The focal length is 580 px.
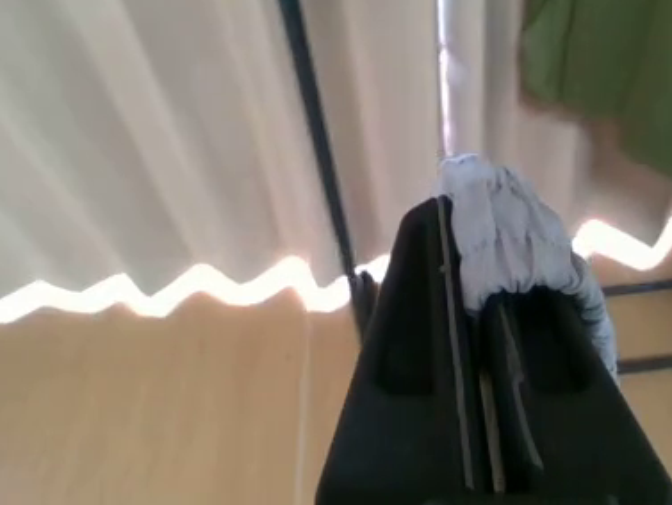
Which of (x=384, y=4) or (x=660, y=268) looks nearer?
(x=384, y=4)

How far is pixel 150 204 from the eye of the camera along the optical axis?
1.070 m

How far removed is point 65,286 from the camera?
1219mm

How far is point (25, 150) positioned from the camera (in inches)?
38.10

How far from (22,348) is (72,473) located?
1.065 feet

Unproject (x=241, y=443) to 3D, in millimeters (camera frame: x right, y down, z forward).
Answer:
(-156, 319, 1006)

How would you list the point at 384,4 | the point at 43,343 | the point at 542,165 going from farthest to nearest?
the point at 43,343, the point at 542,165, the point at 384,4

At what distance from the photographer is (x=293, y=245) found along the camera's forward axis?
3.773ft

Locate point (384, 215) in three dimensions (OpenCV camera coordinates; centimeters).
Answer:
(9.0, -7.1, 107.3)

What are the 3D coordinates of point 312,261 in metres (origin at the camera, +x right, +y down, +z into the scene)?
(-0.044, 0.016, 1.161)

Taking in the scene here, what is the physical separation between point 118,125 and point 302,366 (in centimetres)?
50.8

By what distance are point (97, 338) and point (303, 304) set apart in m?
0.414

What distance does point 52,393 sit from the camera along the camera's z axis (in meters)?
1.150

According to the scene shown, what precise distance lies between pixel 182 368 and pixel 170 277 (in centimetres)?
18.9

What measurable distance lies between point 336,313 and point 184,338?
0.978 feet

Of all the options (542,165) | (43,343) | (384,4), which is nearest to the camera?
(384,4)

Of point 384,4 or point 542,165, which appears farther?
point 542,165

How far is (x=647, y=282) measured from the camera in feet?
3.395

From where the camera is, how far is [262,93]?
876 millimetres

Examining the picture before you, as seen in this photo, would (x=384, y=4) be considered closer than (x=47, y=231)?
Yes

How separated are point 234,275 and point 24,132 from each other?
43.6cm

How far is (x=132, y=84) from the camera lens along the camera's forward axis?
0.875 metres

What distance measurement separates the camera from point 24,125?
3.059 feet
